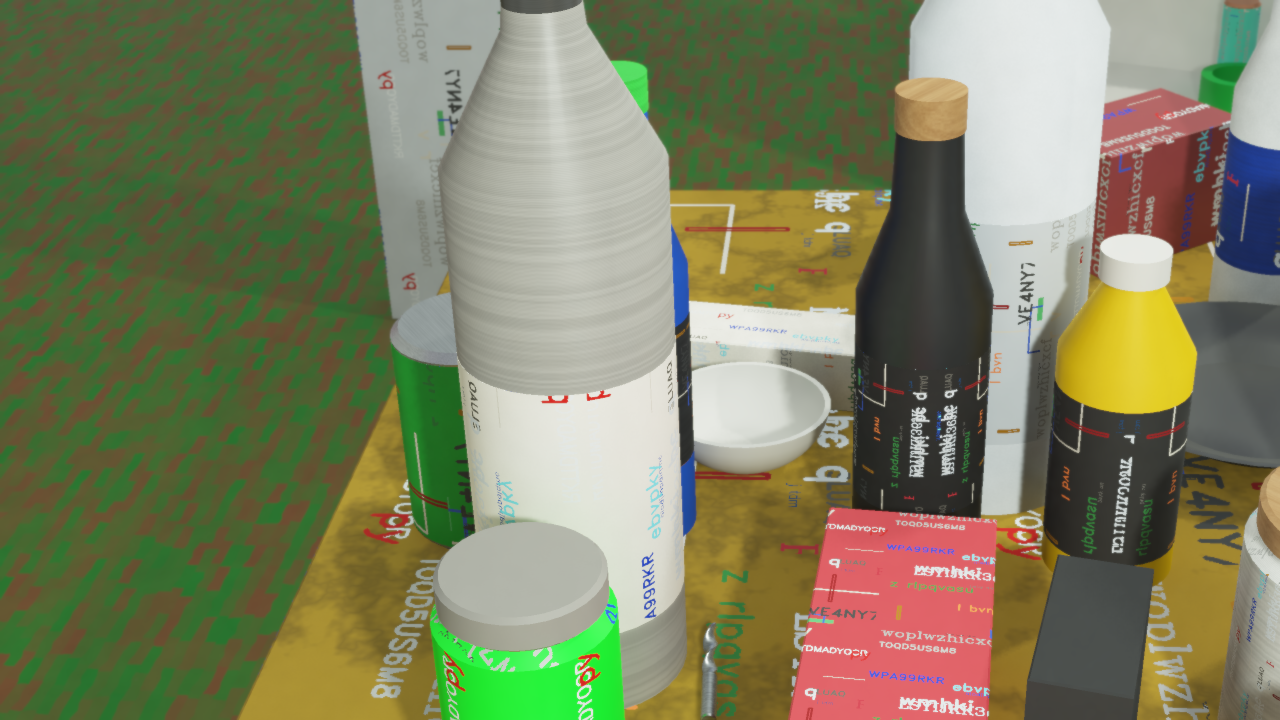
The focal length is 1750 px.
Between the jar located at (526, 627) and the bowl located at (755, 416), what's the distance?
roughly 0.350 m

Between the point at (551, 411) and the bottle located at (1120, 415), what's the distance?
roughly 0.255 m

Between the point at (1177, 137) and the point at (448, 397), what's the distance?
roughly 0.515 m

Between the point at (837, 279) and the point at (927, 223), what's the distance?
roughly 0.362 m

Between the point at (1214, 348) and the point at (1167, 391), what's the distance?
roughly 0.250 m

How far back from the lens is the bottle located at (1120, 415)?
roughly 0.753 m

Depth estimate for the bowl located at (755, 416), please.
roughly 0.938 m

